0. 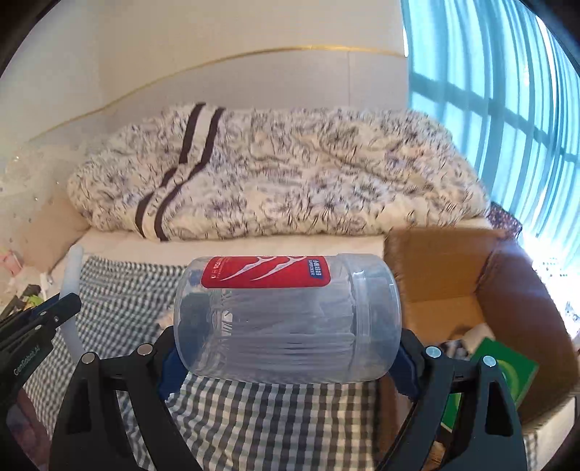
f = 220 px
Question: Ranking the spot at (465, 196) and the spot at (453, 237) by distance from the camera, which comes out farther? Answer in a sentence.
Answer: The spot at (465, 196), it's more distant.

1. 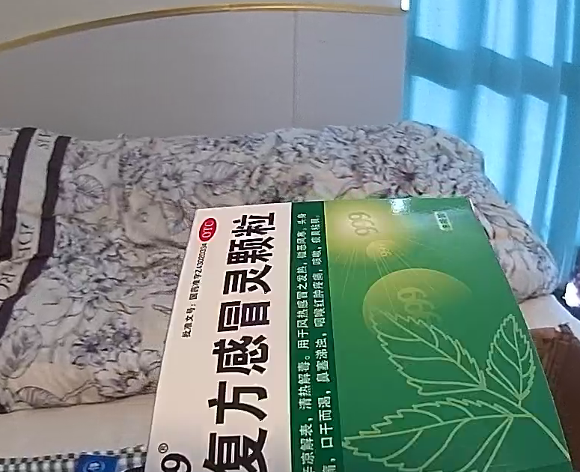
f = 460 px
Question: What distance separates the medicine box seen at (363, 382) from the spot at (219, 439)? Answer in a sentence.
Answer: The distance is about 1.1 inches.

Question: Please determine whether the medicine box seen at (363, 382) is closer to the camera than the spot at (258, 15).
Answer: Yes.

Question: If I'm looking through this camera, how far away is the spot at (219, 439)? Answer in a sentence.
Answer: That's 2.8 inches.

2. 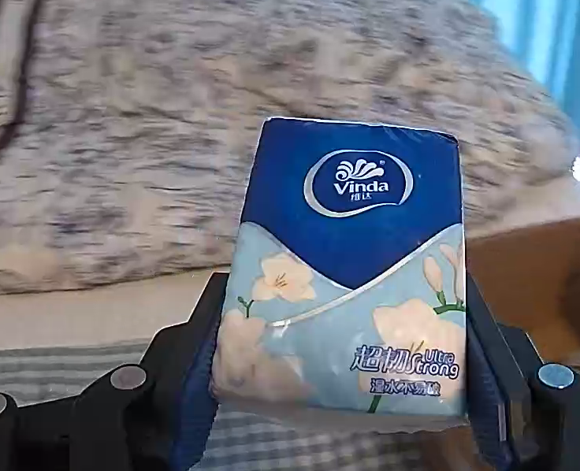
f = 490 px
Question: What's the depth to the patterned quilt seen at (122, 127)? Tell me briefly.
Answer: Roughly 30.2 inches.

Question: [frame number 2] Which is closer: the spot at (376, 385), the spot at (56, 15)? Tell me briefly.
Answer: The spot at (376, 385), by the look of it.

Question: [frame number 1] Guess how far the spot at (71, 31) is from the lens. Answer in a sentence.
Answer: I'd say 44.9 inches.

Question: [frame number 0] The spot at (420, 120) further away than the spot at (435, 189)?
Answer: Yes.

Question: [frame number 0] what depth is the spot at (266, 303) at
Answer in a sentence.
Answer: It's 3.1 inches away.

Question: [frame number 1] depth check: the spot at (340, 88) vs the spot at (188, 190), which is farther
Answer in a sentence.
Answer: The spot at (340, 88) sits farther back.

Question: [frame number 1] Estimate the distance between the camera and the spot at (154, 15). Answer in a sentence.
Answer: I'd say 46.0 inches.

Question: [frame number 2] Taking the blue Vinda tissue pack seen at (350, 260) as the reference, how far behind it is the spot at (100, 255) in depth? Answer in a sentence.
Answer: I'd say 18.3 inches.

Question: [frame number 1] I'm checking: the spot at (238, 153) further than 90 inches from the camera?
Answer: No.

